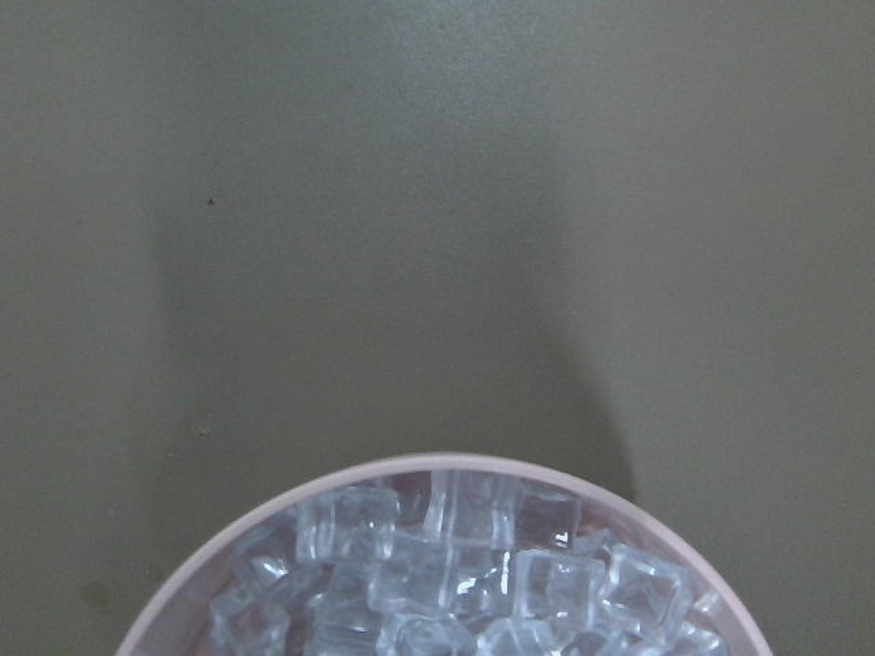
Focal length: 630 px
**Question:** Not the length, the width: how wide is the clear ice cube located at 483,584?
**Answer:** about 0.019 m

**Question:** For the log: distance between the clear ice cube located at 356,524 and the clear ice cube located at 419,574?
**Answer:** about 0.031 m

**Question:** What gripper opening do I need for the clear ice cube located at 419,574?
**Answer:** about 0.025 m

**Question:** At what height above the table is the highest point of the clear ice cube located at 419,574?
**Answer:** about 0.074 m

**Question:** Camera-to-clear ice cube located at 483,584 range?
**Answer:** about 0.204 m

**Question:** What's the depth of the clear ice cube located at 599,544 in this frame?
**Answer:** about 0.204 m

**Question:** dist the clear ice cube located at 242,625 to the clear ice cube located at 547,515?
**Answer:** about 0.108 m

